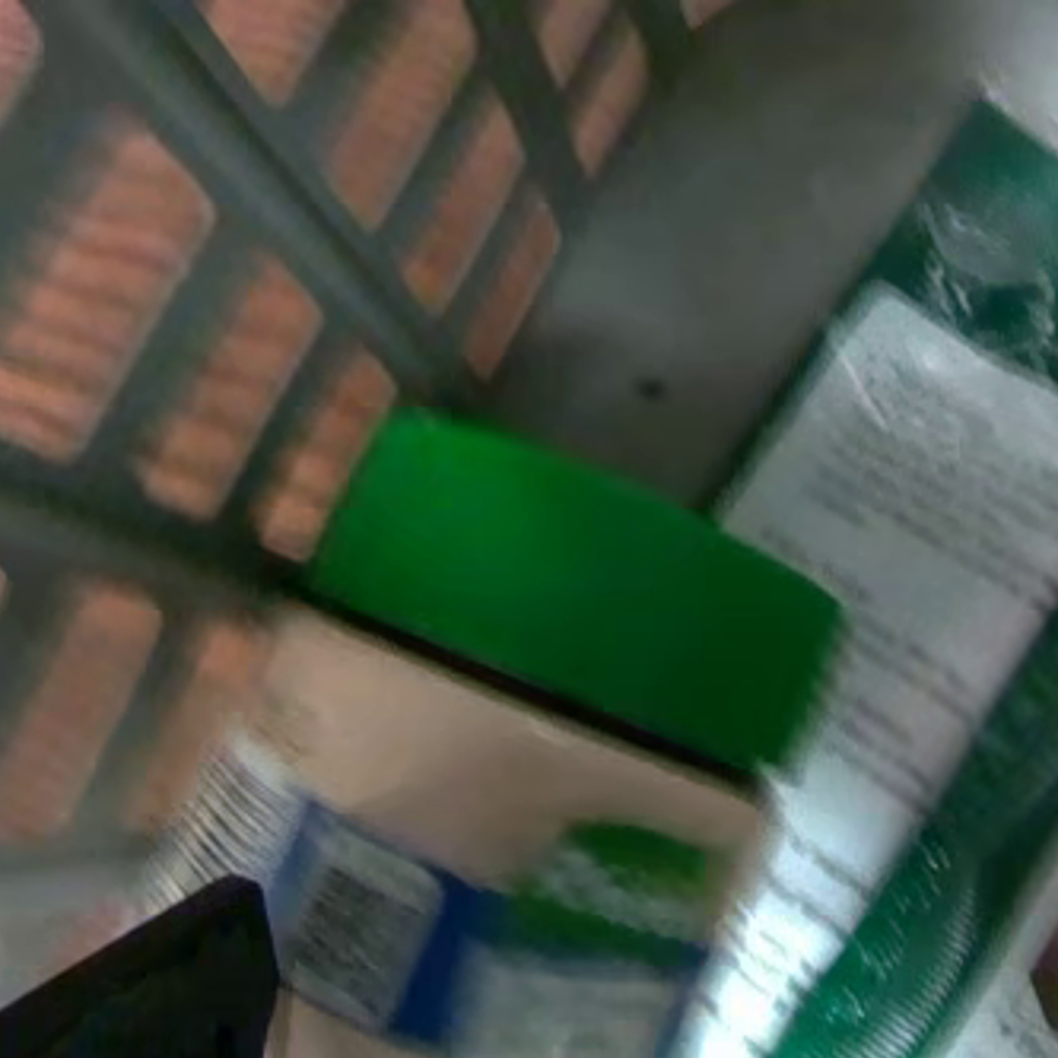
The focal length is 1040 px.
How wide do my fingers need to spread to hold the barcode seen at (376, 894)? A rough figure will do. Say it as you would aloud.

One centimetre

